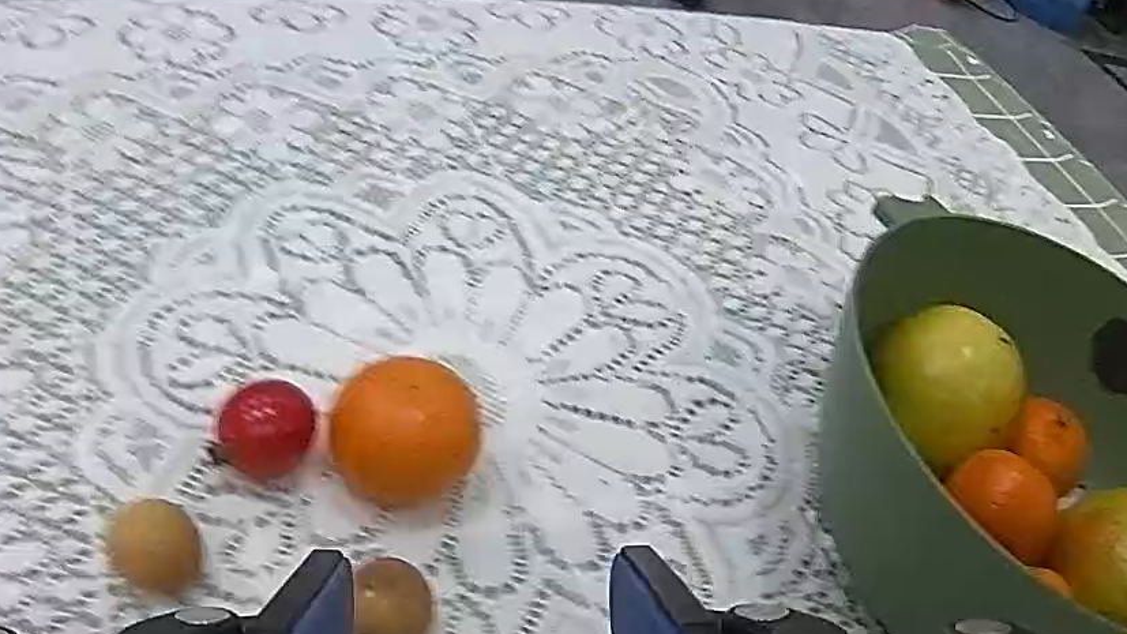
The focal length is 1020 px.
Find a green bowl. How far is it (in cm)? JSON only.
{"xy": [924, 566], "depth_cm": 26.9}
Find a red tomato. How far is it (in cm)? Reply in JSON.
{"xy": [266, 426], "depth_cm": 30.3}
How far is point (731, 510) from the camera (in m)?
0.34
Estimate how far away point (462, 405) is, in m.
0.31
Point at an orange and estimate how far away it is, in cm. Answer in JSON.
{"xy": [402, 419], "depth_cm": 30.0}
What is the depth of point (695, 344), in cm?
40.5
